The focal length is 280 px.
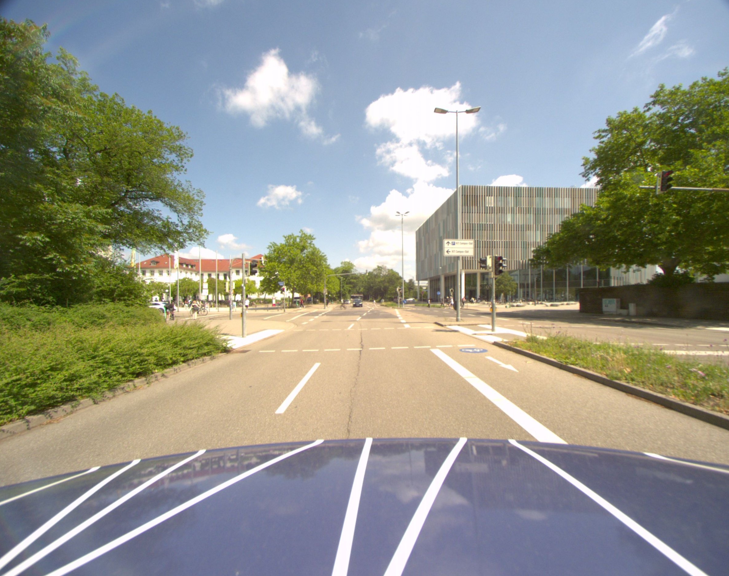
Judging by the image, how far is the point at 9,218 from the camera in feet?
34.4

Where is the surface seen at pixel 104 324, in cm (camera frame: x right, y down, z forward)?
(-1046, 150, 1137)

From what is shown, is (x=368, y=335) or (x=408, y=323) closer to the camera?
(x=368, y=335)

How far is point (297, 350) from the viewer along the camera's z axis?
30.6 ft

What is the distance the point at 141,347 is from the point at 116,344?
0.84 metres

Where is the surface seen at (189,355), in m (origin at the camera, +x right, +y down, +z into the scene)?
(-4.45, 1.74, 7.12)

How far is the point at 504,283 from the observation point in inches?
1938

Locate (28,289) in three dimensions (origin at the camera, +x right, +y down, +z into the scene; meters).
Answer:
(-12.10, 0.10, 10.30)

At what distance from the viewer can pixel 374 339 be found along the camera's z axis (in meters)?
11.3

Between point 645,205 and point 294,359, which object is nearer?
point 294,359

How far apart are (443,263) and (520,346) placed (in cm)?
7263

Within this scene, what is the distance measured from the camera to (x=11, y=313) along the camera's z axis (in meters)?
8.94

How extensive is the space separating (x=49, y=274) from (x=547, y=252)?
1228 inches

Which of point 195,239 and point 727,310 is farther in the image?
point 195,239

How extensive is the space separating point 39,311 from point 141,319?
3813mm

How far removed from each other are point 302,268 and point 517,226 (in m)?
51.9

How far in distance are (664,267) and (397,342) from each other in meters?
25.9

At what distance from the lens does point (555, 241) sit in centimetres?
2169

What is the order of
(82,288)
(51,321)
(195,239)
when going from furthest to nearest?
(195,239), (82,288), (51,321)

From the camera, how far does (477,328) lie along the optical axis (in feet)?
44.4

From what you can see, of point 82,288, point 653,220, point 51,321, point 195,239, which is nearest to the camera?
point 51,321

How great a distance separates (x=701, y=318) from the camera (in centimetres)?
1721

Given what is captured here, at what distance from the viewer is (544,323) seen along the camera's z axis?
1671 centimetres
